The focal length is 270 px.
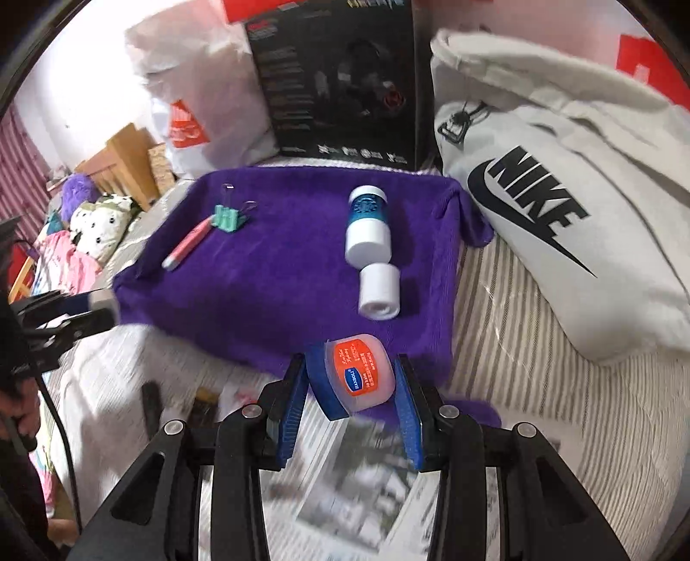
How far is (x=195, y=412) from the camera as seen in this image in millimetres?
167

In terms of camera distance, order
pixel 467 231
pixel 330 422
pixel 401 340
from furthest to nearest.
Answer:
pixel 467 231, pixel 401 340, pixel 330 422

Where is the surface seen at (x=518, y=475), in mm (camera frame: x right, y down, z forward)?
(47, 51, 50)

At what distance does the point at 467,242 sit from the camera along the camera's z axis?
0.762 ft

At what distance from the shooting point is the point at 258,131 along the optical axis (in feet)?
1.075

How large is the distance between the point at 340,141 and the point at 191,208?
0.219m

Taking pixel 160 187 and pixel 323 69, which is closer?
pixel 323 69

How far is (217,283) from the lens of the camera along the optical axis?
240mm

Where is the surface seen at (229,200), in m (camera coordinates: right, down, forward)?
(-0.160, -0.123, 0.309)

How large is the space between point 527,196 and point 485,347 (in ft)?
0.404

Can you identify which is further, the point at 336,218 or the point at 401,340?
the point at 336,218

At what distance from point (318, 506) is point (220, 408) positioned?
0.348 ft

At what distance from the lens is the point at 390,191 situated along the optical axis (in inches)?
9.92

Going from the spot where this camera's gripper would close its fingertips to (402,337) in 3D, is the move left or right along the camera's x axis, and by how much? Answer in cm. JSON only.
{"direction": "right", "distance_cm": 3.6}

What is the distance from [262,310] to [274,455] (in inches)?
6.48

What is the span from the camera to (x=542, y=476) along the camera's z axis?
47 mm

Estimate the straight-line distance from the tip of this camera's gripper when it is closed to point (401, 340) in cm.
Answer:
6.8

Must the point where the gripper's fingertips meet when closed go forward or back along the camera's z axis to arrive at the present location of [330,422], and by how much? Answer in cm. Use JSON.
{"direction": "forward", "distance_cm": 3.6}

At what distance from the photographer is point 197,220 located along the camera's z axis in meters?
0.300

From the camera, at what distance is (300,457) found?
0.505 feet

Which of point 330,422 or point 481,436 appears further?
point 330,422

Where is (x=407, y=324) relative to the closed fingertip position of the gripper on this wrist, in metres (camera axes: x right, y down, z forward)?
(0.041, -0.014, 0.064)

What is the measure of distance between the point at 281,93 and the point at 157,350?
0.342 m

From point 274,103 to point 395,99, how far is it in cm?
17.0

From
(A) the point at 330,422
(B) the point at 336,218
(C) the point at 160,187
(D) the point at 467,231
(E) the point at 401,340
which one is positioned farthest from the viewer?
(C) the point at 160,187

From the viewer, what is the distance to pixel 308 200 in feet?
0.934

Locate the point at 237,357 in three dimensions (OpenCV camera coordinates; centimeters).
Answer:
(-9.1, 5.1, 19.5)
